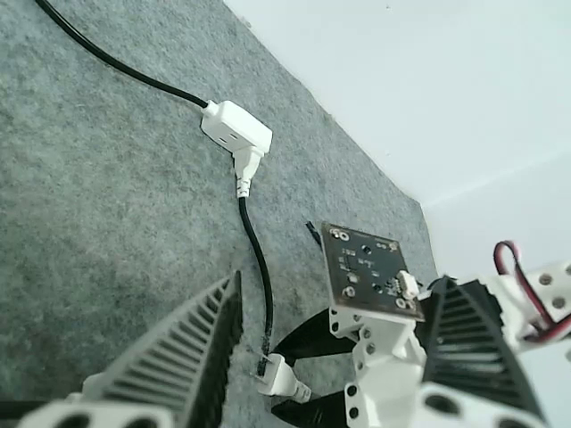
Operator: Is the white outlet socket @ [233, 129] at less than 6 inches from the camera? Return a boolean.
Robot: False
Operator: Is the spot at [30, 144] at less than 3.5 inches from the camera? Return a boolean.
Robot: False
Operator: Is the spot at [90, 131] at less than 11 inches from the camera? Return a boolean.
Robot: True
